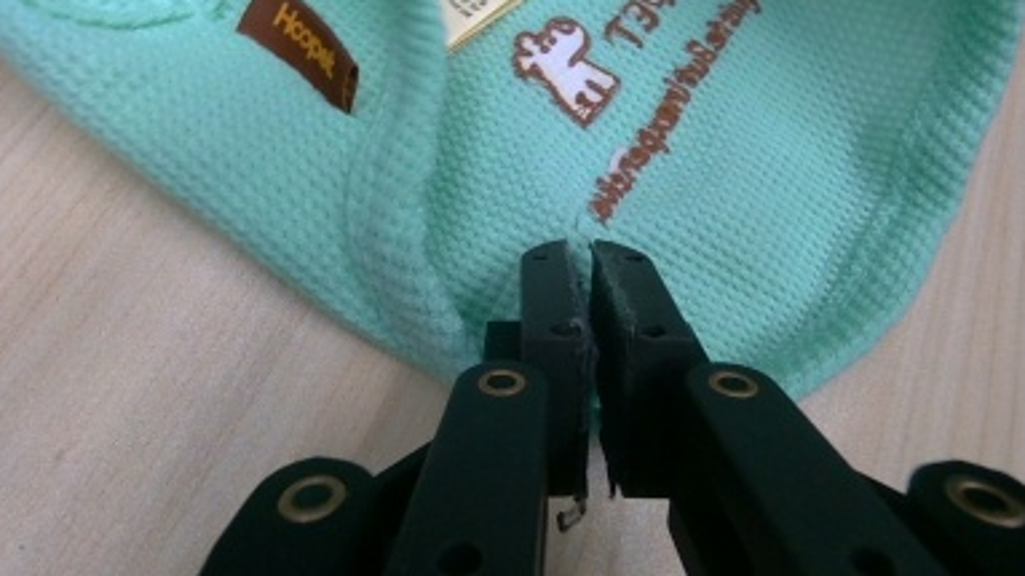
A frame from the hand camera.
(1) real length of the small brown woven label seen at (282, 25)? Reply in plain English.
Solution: The actual length of the small brown woven label seen at (282, 25) is close to 24 mm.
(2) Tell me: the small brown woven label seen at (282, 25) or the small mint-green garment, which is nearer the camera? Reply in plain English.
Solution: Looking at the small brown woven label seen at (282, 25) and the small mint-green garment, the camera sits closer to the small brown woven label.
